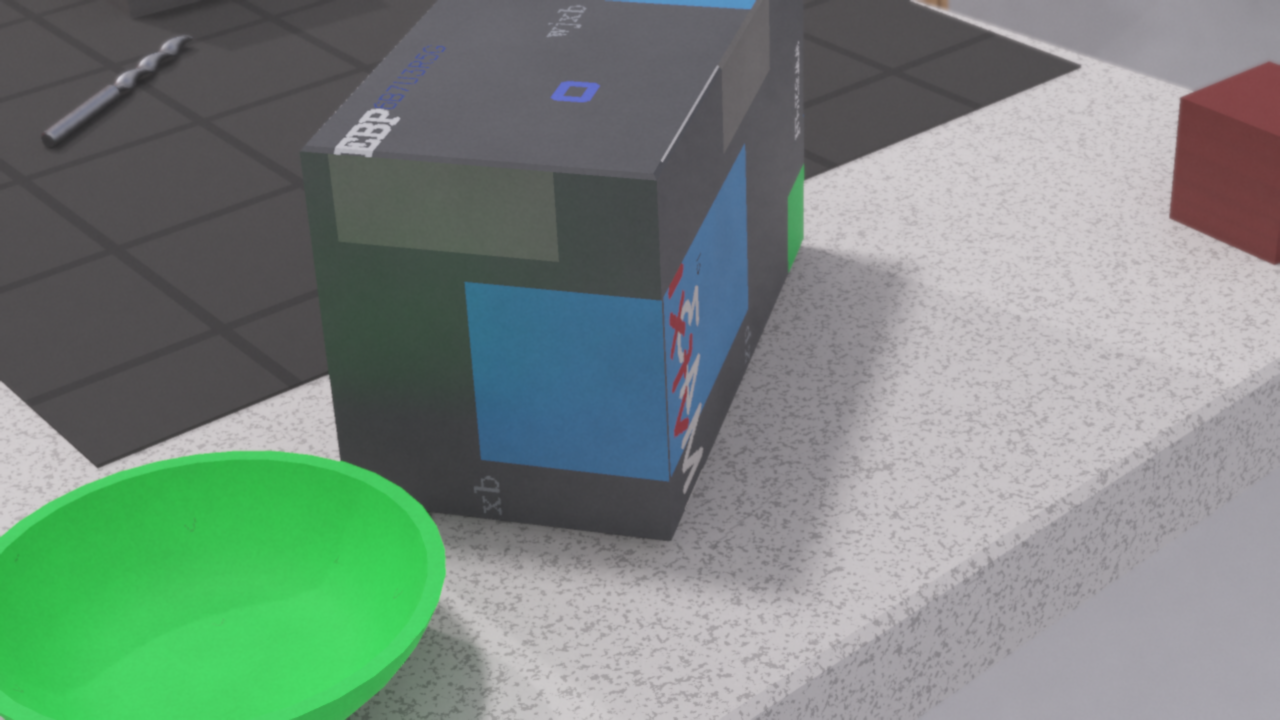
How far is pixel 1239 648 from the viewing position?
1.52 metres

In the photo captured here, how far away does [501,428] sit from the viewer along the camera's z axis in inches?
15.73

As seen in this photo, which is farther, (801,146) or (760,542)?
(801,146)

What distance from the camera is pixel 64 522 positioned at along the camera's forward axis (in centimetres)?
38.5

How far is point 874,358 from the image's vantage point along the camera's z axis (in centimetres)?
45.8

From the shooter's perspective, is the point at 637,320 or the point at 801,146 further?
the point at 801,146

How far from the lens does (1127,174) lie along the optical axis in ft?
1.73

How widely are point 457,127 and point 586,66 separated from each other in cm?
3.3

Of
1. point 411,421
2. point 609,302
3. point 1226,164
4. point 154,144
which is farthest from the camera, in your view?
point 154,144

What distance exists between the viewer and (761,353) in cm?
46.2

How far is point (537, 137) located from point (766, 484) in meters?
0.09

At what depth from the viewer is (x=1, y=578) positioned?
37.2 centimetres

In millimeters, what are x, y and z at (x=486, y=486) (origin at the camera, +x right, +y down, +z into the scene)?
(-28, 23, 407)

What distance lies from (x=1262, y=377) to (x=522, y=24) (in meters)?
0.17

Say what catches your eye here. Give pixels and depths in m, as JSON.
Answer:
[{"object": "box", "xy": [557, 250], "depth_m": 0.377}]

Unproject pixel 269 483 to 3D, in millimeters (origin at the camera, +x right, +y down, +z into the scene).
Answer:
(-66, 22, 396)

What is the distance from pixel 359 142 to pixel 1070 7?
224.8cm

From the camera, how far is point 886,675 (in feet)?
1.27
